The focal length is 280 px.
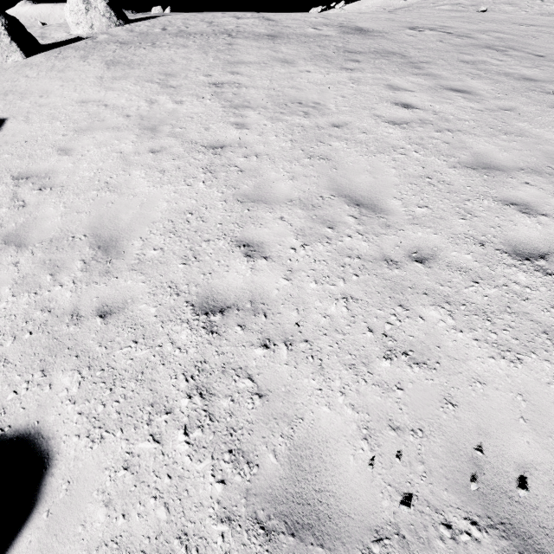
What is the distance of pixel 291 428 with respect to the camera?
101 inches

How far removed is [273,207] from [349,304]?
2174 millimetres

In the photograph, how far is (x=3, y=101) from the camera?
30.4 ft

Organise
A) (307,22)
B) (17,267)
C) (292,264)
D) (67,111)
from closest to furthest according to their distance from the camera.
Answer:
(292,264), (17,267), (67,111), (307,22)

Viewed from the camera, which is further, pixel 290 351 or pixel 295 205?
pixel 295 205

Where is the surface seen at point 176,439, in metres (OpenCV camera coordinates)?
(-0.94, 1.51, 2.58)

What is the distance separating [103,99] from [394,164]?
8.96m

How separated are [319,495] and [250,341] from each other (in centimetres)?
151

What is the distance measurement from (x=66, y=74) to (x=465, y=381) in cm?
1552

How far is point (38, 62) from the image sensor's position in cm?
1229

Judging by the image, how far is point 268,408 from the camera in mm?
2682

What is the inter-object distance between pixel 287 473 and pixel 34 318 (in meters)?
3.65

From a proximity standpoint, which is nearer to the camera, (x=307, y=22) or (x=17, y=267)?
(x=17, y=267)

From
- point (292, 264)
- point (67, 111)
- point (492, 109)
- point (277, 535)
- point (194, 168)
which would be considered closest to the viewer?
point (277, 535)

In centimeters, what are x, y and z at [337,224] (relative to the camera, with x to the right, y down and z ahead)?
(92, -80, 423)

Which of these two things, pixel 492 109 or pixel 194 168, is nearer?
pixel 194 168

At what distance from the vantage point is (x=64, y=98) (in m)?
8.91

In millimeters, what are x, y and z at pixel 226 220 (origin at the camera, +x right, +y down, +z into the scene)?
(-819, -917, 4480)

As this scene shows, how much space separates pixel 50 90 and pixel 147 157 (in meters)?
7.20

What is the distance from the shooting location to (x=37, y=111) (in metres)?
8.36

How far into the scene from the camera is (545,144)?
5484 mm

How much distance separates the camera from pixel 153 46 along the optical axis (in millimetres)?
12547

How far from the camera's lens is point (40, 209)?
203 inches
